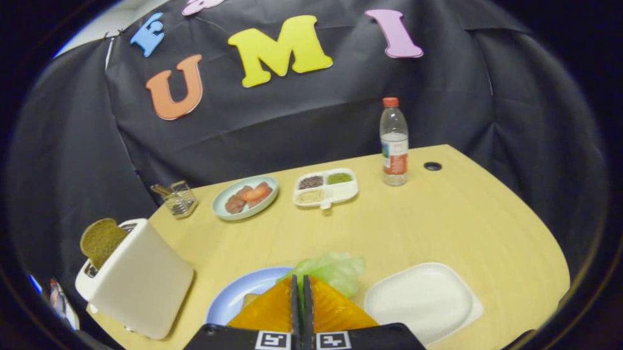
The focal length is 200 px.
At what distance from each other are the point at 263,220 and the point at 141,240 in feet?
0.963

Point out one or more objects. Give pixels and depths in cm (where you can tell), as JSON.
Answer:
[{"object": "white tray", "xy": [425, 300], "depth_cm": 18.0}, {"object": "blue plate", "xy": [244, 291], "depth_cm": 24.5}, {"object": "toaster", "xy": [136, 279]}, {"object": "bread slice", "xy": [101, 240]}]

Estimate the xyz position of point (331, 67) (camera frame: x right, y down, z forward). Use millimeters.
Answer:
(78, -469, 661)

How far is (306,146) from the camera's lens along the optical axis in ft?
2.612

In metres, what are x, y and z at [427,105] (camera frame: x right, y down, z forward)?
(0.477, -0.342, 0.691)

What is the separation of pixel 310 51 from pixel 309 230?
72.0 centimetres

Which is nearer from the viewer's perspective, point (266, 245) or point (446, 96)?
point (266, 245)

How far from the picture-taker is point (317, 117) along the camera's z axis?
74.4 centimetres

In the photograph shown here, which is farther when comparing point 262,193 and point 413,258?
point 262,193

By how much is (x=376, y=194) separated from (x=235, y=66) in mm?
750

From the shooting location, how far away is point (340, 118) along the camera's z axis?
2.436 feet

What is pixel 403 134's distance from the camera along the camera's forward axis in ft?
1.328

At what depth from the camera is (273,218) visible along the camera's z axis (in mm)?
462

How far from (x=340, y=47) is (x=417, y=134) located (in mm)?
514

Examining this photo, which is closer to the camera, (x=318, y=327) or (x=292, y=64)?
(x=318, y=327)

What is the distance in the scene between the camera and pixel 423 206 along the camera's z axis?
0.379 m

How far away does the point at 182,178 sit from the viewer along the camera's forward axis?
84.5 centimetres

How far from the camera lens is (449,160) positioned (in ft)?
1.741
